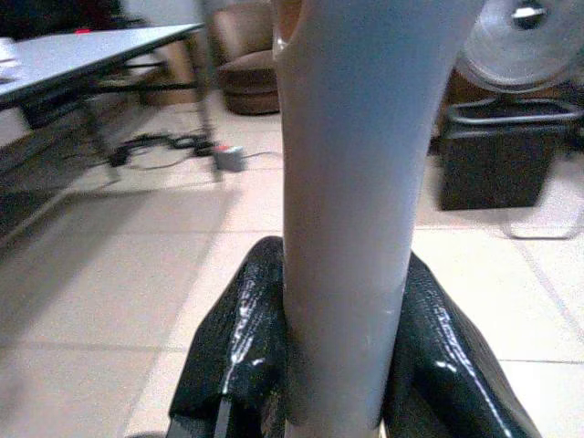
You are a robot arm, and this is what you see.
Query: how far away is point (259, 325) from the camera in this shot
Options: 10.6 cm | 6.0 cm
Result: 6.0 cm
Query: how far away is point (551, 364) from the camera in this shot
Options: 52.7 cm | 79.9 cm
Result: 79.9 cm
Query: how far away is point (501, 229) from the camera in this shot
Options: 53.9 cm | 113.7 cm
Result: 113.7 cm
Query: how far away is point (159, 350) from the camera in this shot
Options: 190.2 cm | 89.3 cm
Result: 89.3 cm
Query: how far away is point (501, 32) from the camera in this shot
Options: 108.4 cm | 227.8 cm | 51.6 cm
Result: 108.4 cm
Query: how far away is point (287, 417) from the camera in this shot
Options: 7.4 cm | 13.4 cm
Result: 7.4 cm
